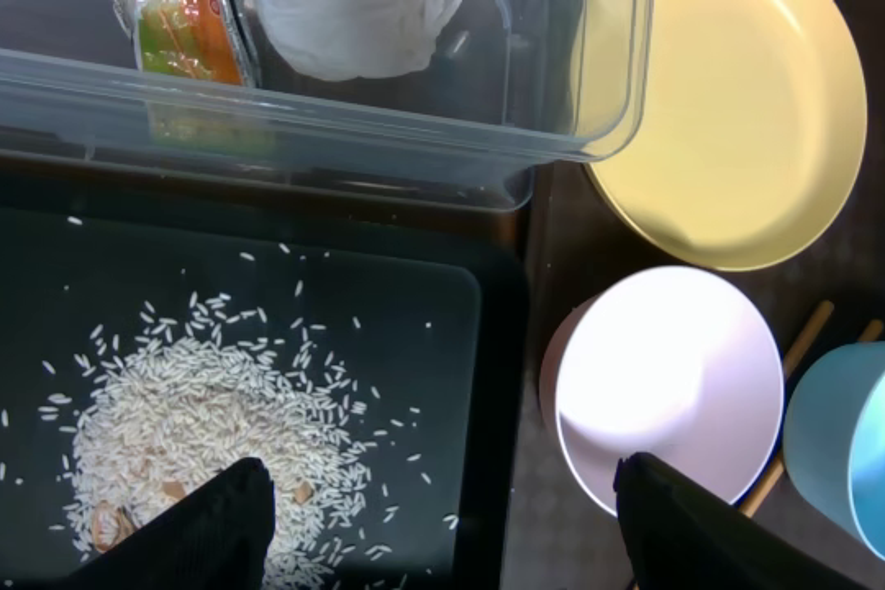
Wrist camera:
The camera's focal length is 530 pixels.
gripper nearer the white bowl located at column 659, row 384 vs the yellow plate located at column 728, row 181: the white bowl
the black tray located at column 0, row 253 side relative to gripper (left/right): left
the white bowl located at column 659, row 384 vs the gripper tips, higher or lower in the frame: higher
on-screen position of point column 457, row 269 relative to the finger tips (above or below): above
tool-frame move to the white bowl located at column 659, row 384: right: 11.9 cm, down: 9.7 cm, forward: 16.6 cm
